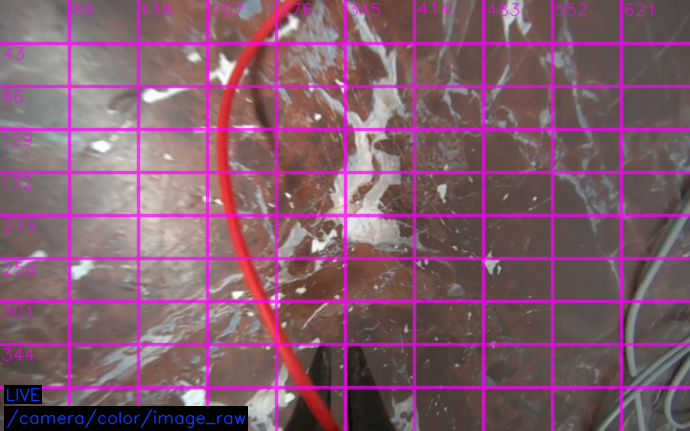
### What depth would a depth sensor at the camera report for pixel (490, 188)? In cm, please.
11.7 centimetres

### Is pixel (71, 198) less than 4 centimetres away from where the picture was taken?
no

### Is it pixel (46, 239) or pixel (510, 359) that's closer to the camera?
pixel (46, 239)

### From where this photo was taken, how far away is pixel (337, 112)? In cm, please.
9.2 centimetres

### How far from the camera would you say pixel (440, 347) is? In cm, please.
13.5 centimetres

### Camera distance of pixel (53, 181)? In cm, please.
7.7 centimetres

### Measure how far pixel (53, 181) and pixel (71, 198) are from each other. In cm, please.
0.6 centimetres

